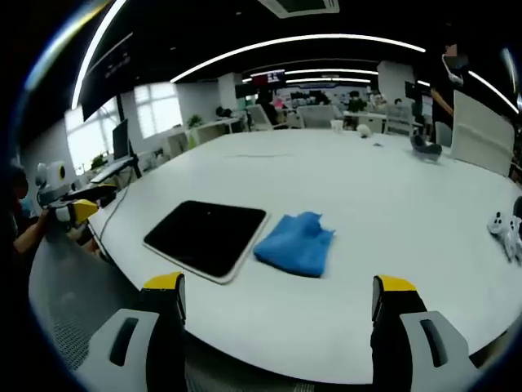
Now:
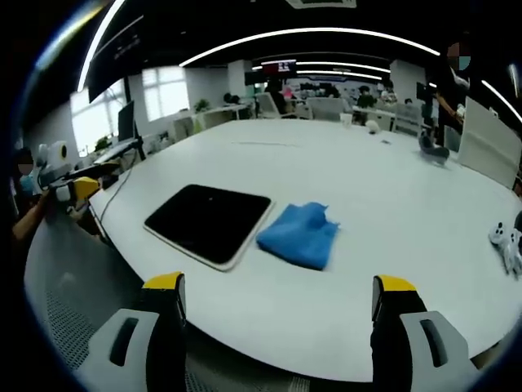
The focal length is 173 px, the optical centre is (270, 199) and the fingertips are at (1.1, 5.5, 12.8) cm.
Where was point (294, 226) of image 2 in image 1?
[290, 236]
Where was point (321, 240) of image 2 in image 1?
[316, 248]
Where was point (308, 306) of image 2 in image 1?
[308, 313]
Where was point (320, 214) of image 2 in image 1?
[314, 223]
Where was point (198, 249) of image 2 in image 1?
[197, 264]
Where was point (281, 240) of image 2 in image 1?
[278, 251]
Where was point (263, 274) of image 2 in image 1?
[261, 285]
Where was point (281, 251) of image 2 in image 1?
[279, 261]
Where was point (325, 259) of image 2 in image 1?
[322, 266]
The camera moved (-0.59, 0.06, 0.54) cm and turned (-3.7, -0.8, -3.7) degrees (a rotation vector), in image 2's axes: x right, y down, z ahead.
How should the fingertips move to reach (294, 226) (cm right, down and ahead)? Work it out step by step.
In image 1: (290, 236)
Lens distortion: small
Without the rotation = (290, 236) rotated by (3.7, 0.8, 3.7) degrees = (290, 226)
Disparity in x = 290 - 294 = -4 px, too small to triangulate
Depth by eye ≈ 22.7 cm
Right of the camera = (x - centre x) * depth / focal length = (294 - 270) * 22.7 / 173 = 3.1 cm
Down from the camera = (y - centre y) * depth / focal length = (226 - 199) * 22.7 / 173 = 3.5 cm
Offset = (right, down, depth) - fingertips = (3.1, 3.5, 22.7) - (1.1, 5.5, 12.8) = (2.0, -2.0, 9.9) cm
Between the fingers? no
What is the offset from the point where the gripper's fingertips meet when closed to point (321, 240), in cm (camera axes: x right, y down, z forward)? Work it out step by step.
In image 1: (316, 248)
Lens distortion: small
Without the rotation = (316, 248) rotated by (3.7, 0.8, 3.7) degrees = (315, 239)
Disparity in x = 315 - 321 = -6 px, too small to triangulate
Depth by eye ≈ 21.5 cm
Right of the camera ≈ 6.7 cm
Down from the camera ≈ 5.3 cm
Offset = (right, down, depth) - fingertips = (6.7, 5.3, 21.5) - (1.1, 5.5, 12.8) = (5.6, -0.2, 8.7) cm
Between the fingers? no
